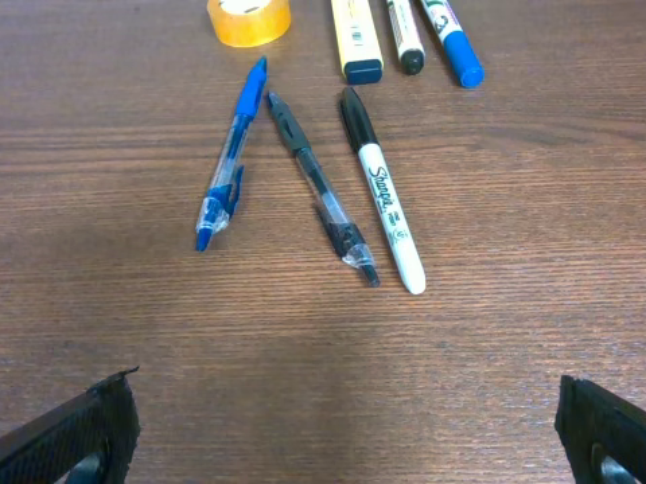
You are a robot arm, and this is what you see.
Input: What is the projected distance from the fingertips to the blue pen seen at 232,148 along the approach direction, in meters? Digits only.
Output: 0.171
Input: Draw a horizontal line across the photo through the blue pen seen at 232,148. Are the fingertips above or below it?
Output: below
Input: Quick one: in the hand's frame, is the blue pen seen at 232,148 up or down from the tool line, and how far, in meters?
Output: up by 0.017
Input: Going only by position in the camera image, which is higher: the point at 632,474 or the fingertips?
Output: the fingertips
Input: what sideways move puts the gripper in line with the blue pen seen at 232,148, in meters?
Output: left by 0.068
